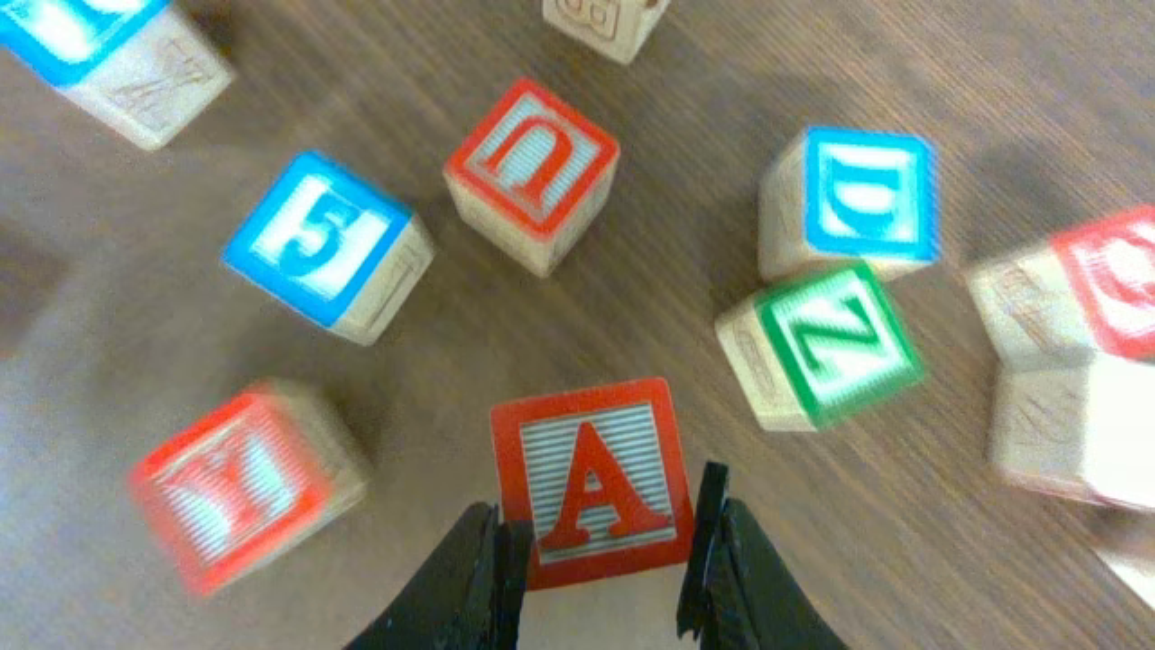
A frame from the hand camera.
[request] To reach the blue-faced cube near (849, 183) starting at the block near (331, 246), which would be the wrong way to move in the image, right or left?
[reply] left
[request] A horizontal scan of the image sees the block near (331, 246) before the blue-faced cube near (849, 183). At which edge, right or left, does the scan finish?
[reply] right
